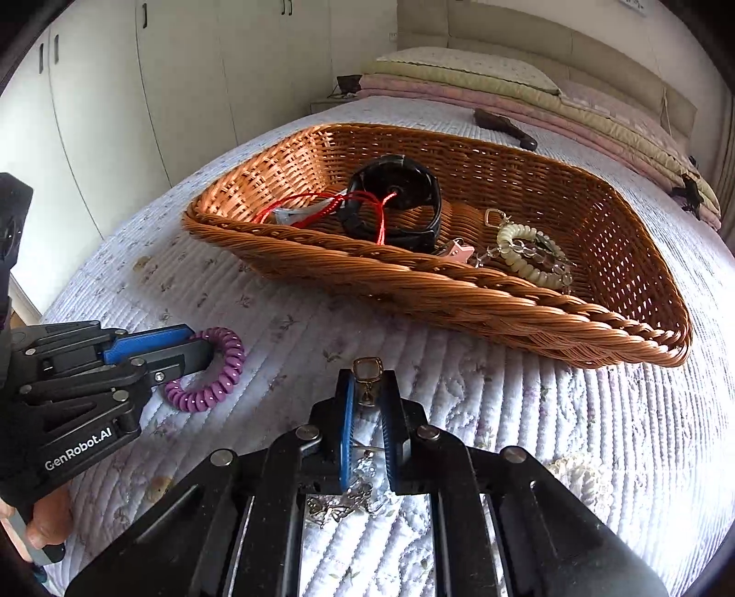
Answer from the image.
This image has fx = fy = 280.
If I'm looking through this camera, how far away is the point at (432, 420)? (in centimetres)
About 11.7 cm
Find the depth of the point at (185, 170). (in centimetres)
About 89.0 cm
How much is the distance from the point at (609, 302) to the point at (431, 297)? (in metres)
About 0.141 m
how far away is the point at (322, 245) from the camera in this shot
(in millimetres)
About 105 mm
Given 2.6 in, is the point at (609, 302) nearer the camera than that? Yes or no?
No
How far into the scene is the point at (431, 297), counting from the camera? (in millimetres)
About 91 mm
